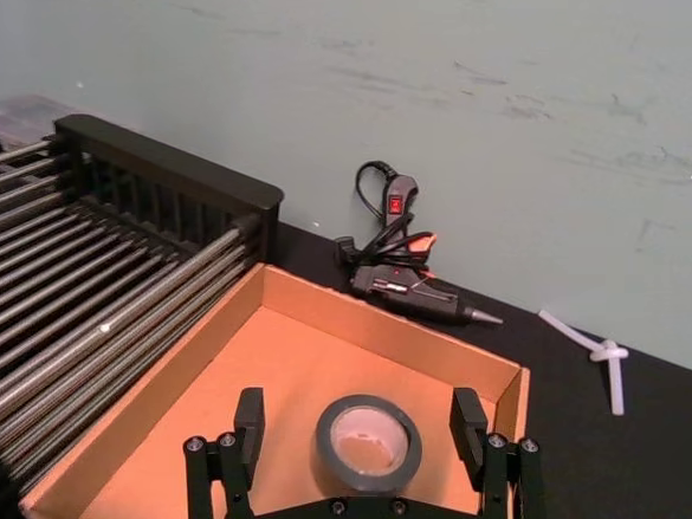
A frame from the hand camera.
Locate the silver tape with one point. If something is missing from the image, reply "null".
column 368, row 445
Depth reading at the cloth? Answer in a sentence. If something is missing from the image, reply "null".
null
